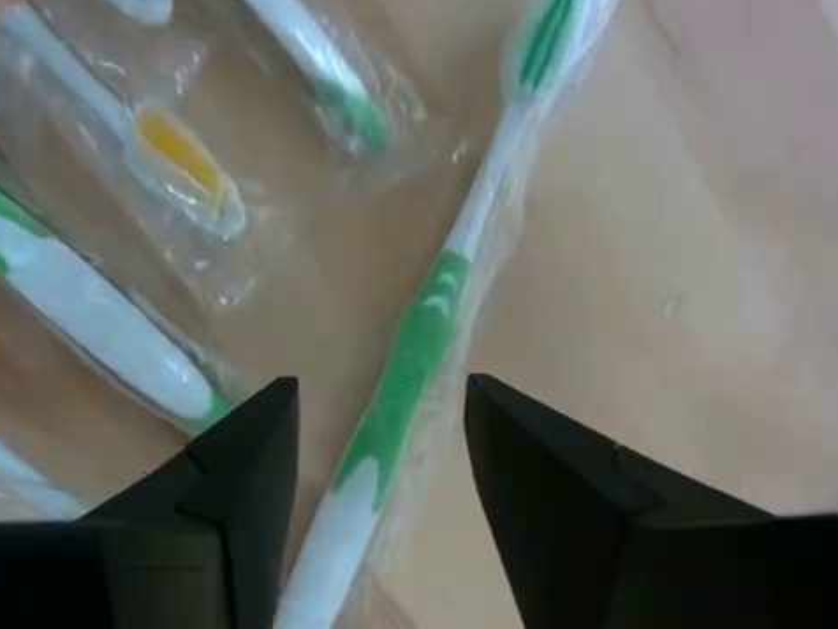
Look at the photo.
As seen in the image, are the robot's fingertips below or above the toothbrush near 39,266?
The robot's fingertips appear below the toothbrush near 39,266 in the image.
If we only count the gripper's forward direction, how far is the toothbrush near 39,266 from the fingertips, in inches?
Ignoring sideways offset, the toothbrush near 39,266 is ahead of the fingertips along the tool axis by 0.9 in.
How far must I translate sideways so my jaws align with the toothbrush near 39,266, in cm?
Seen from the wrist camera, the toothbrush near 39,266 is offset from the fingertips by 7.5 cm to the left.
